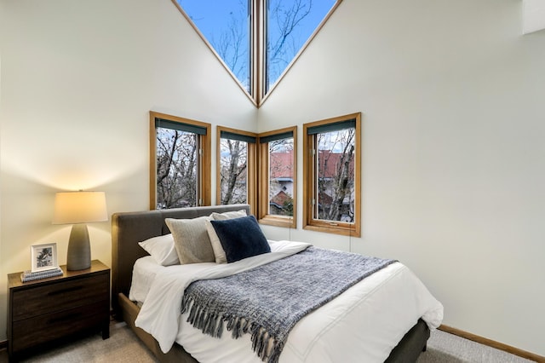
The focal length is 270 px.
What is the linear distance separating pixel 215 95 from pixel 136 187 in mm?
1674

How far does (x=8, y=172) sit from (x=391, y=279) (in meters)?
3.13

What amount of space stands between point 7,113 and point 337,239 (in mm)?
3502

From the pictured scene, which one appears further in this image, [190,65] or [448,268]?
[190,65]

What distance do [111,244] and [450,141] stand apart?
3511mm

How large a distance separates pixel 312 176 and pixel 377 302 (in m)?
2.34

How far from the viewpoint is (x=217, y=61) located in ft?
12.7

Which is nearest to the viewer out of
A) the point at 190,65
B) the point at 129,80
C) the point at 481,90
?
the point at 481,90

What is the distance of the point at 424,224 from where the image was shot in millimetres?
2764

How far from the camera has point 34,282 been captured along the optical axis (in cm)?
204

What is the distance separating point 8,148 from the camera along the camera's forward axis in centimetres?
226

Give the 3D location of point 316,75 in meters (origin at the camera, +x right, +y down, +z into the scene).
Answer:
(0.59, -1.43, 3.69)

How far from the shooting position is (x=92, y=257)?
270 cm

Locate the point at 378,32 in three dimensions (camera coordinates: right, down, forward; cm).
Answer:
(120, -168, 309)

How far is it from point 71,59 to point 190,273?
232 cm

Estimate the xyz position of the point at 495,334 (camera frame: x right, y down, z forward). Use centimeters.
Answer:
(192, 132, 236)

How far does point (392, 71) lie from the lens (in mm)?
2984

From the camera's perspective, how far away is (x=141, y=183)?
3.06 m

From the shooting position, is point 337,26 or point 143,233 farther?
point 337,26

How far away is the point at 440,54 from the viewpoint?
2668 mm

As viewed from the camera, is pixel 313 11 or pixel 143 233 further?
pixel 313 11

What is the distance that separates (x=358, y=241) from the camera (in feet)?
10.8

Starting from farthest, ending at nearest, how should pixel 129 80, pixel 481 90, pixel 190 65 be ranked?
1. pixel 190 65
2. pixel 129 80
3. pixel 481 90
